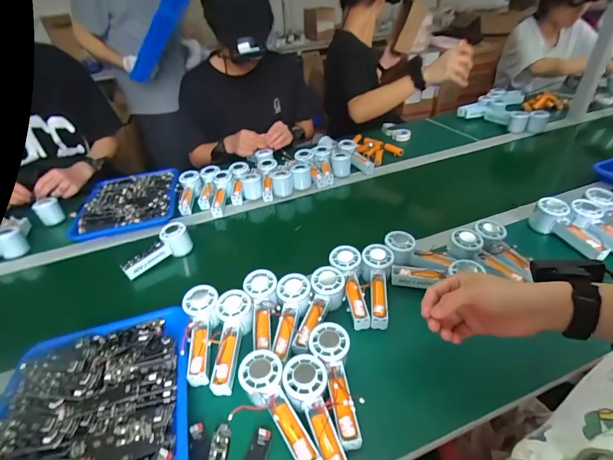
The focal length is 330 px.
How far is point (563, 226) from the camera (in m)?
0.639
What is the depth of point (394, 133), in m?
1.224
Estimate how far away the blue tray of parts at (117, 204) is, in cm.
91.2
